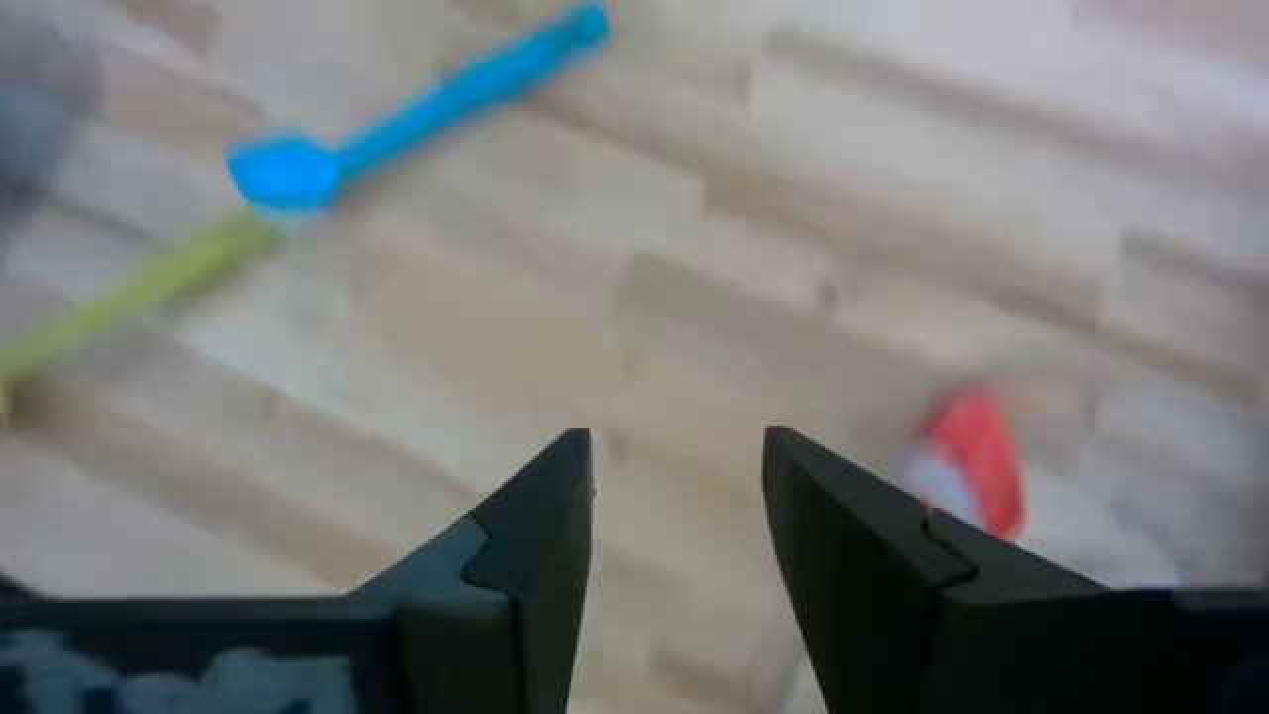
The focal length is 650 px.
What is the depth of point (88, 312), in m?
0.341
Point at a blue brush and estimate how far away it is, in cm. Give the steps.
Location: (292, 175)
Opposite edges: (243, 193), (574, 59)
Size in the image = √((574 − 243)² + (193 − 59)²) = 357 px
Real size ≈ 17.1 cm
Distance from the camera = focal length × real size ÷ size in the image = 650 × 17.1 ÷ 357 = 31.1 cm
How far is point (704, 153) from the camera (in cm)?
31.1
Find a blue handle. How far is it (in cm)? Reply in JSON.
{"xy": [522, 66], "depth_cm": 32.1}
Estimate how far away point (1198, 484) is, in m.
0.267
